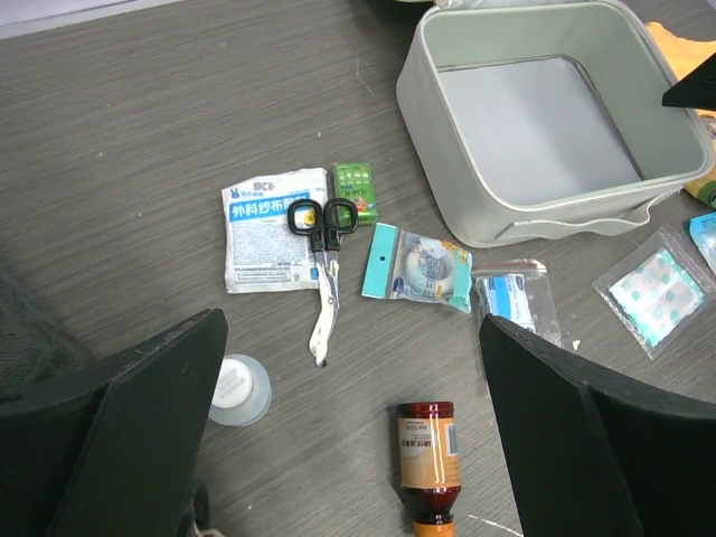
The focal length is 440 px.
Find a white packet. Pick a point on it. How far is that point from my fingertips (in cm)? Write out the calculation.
Where the fingertips would meet: at (351, 320), depth: about 14.9 cm
White packet: at (270, 257), depth: about 37.3 cm
Forward = object depth - fingertip depth = 37.3 - 14.9 = 22.4 cm
Right of the fingertips: about -7.2 cm
Down from the fingertips: about -2.8 cm
Distance = sqrt(forward^2 + right^2 + down^2) = sqrt(22.4^2 + (-7.2)^2 + (-2.8)^2) = 23.7 cm
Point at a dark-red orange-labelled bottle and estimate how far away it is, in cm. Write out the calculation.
Pixel: (431, 487)
Opposite edges: (401, 471), (458, 468)
Size in pixels = sqrt((458 - 401)^2 + (471 - 468)^2) = 57 px
Actual size: about 4.1 cm
Depth = focal length * actual size / size in pixels = 440 * 4.1 / 57 = 31.6 cm
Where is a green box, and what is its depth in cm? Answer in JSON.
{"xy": [354, 178], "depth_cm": 40.9}
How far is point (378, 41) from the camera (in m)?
0.497
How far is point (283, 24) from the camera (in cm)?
48.3
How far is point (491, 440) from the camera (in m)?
0.366
